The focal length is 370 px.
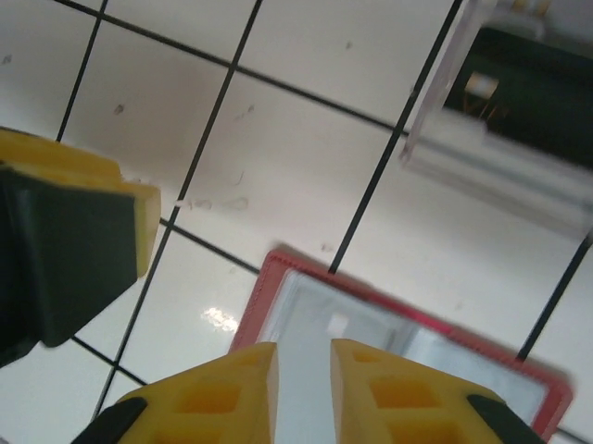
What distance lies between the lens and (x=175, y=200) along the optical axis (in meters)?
0.22

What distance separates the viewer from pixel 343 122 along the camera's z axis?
192 millimetres

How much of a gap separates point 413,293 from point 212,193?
0.406ft

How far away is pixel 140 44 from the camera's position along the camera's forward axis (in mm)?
222

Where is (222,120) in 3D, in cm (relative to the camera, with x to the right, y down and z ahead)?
(-4.2, -6.1, 21.0)

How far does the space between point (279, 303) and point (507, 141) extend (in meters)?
0.14

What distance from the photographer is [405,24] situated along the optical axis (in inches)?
7.20

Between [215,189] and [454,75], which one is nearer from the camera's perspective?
[454,75]

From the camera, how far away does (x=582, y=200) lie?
6.50 inches

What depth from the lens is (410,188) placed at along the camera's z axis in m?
0.18

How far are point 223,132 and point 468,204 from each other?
0.449 ft

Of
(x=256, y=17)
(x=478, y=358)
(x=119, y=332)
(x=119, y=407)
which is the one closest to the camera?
(x=119, y=407)

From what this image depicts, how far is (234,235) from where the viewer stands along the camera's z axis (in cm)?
21.0

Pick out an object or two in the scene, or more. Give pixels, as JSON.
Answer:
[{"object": "clear tray", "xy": [482, 162]}]

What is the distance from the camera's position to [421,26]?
181mm

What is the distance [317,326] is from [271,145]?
0.10 m

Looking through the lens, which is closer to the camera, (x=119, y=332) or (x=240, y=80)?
(x=240, y=80)

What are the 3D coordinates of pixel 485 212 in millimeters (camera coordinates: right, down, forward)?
(91, -7, 176)
